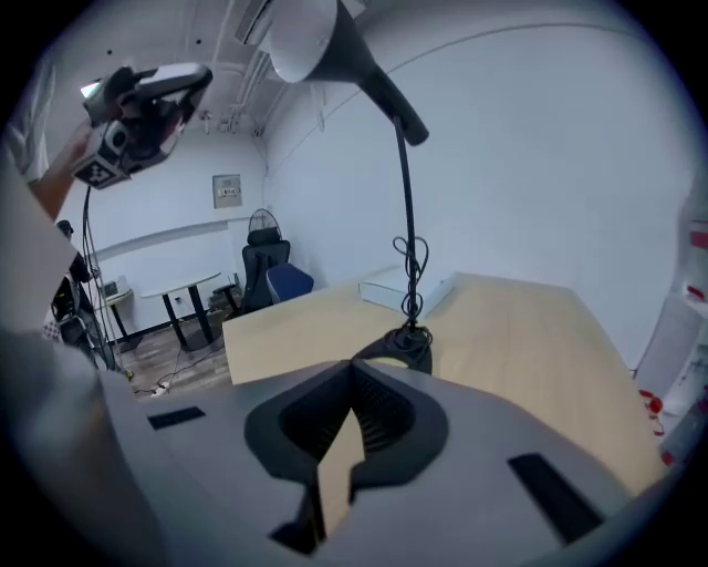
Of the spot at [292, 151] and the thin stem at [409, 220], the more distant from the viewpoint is the spot at [292, 151].
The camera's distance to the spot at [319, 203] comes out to one hundred fifty-seven centimetres.
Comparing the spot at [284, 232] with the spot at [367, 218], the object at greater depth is the spot at [284, 232].
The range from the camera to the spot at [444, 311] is forty-five centimetres.
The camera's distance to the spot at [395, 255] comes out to one hundred eleven centimetres.
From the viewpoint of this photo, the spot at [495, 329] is thirty-three centimetres away.
